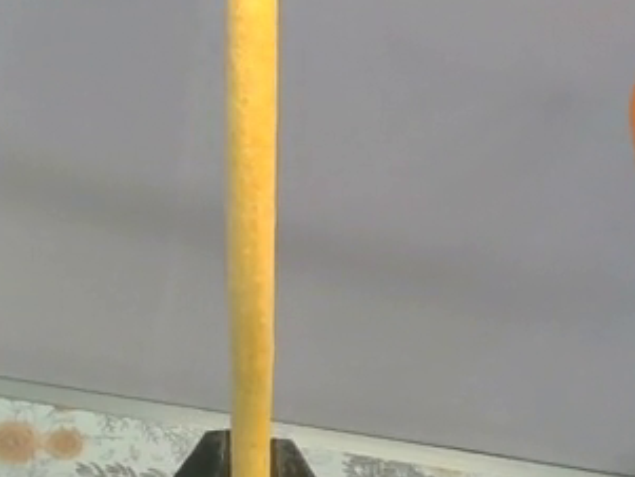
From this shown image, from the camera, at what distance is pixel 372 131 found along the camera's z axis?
50.7cm

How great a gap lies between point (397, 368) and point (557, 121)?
242 millimetres

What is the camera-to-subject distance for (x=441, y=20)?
457 millimetres

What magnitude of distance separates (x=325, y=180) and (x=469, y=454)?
317 mm

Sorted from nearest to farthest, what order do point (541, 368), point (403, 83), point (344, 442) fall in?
point (403, 83)
point (541, 368)
point (344, 442)

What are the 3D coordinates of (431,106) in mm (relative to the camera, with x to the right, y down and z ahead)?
(64, -74, 493)

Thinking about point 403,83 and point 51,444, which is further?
point 51,444

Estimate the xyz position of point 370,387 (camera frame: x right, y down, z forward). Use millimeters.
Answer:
(43, 122, 675)

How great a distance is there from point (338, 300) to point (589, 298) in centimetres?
17.7

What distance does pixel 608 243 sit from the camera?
1.845 ft

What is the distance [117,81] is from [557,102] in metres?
0.25

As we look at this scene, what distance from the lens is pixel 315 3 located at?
0.45 meters

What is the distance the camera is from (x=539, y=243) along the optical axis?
564 mm

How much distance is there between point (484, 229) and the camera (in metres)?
0.56

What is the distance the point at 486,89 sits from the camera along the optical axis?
48.6cm

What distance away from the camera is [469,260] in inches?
22.66

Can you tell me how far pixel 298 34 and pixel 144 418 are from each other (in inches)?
13.92

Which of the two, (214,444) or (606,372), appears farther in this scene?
(606,372)

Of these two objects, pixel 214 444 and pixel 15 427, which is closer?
pixel 214 444

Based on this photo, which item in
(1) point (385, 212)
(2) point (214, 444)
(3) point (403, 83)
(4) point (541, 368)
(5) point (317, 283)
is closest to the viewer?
(2) point (214, 444)

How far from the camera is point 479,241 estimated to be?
22.23 inches

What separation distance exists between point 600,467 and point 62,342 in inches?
19.21

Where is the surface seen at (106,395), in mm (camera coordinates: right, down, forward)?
(-178, 132, 678)
